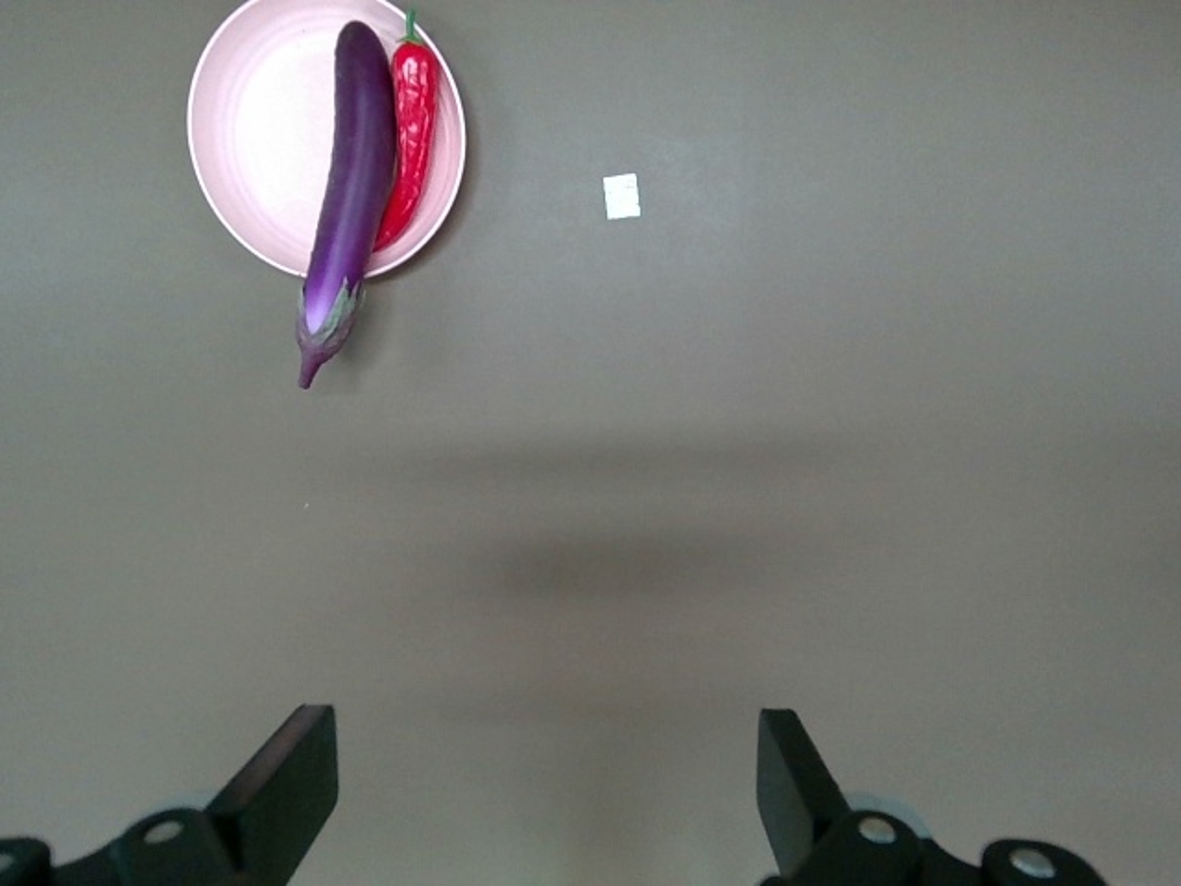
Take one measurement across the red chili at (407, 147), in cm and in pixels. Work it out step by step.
Actual size ≈ 13.1 cm
Edges: (400, 235), (418, 37)
Size in the image = √((418 - 400)² + (235 - 37)²) = 199 px
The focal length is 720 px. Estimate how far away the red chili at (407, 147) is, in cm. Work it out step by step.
Depth = focal length × actual size / size in the image = 720 × 13.1 / 199 = 47.4 cm
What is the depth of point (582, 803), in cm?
62.8
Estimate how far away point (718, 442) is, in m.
0.558
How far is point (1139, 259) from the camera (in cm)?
51.8
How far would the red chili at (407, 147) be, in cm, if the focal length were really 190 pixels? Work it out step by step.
Depth = focal length × actual size / size in the image = 190 × 13.1 / 199 = 12.5 cm
